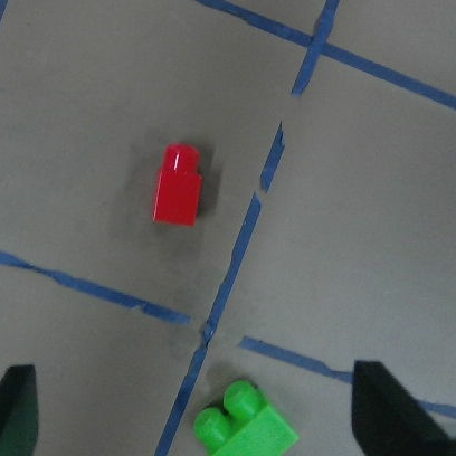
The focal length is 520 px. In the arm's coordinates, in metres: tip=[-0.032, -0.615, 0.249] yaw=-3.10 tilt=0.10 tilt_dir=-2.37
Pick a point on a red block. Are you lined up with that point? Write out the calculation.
Red block: pixel (179, 179)
Where the gripper would land: (146, 254)
Gap right in the picture ≈ 0.023 m
Gap up in the picture ≈ 0.059 m
Picture right, in the arm's axes = (cos(yaw), sin(yaw)) = (cos(-3.10), sin(-3.10)) = (-0.999, -0.042)
Picture up, in the arm's axes = (-sin(yaw), cos(yaw)) = (0.042, -0.999)
Move = gap right × picture right + gap up × picture up = 0.023 × (-0.999, -0.042) + 0.059 × (0.042, -0.999) = (-0.020, -0.060) m
Target = tip + move = (-0.032, -0.615) + (-0.020, -0.060) = (-0.052, -0.675) m
Distance to move = √((-0.020)² + (-0.060)²) = 0.063 m
Lined up (within 0.02 m)? 0.063 ≥ 0.02, so no
